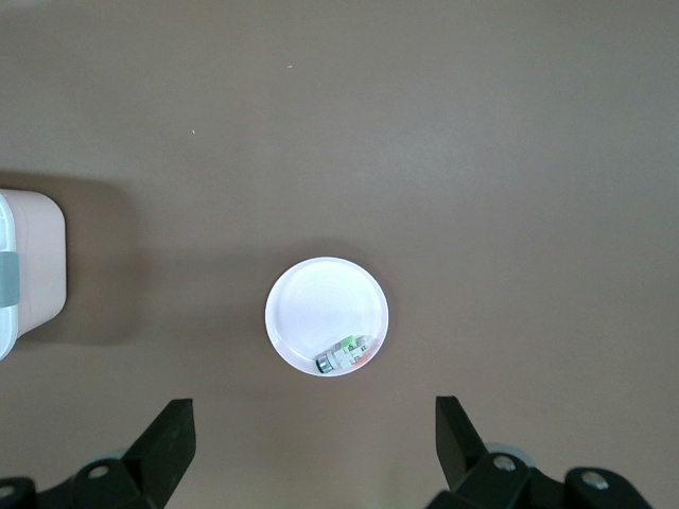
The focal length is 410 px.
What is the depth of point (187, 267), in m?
0.624
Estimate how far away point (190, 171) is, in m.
0.603
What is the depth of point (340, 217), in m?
0.610
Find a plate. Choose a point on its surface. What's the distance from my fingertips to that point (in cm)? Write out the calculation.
Where the fingertips would meet: at (314, 405), depth ≈ 16.4 cm
Plate: at (326, 299), depth ≈ 62.6 cm
Ahead = object depth - fingertip depth = 62.6 - 16.4 = 46.2 cm
Right of the fingertips ≈ -1.3 cm
Down from the fingertips ≈ 0.6 cm
Distance = sqrt(ahead^2 + right^2 + down^2) = sqrt(46.2^2 + (-1.3)^2 + 0.6^2) = 46.2 cm
